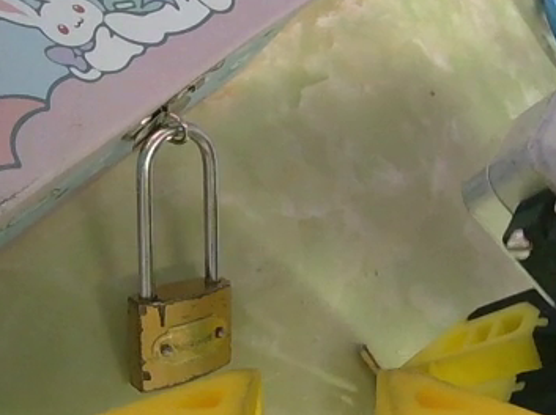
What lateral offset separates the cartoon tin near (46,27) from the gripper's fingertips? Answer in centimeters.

Left: 5.4 cm.

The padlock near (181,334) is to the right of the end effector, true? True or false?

False.

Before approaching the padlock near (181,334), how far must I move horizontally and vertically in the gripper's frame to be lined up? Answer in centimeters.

Left: 3.8 cm; down: 5.1 cm.

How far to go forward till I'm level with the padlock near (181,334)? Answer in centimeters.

5.7 cm.

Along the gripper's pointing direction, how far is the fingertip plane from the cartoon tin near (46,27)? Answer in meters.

0.048 m.

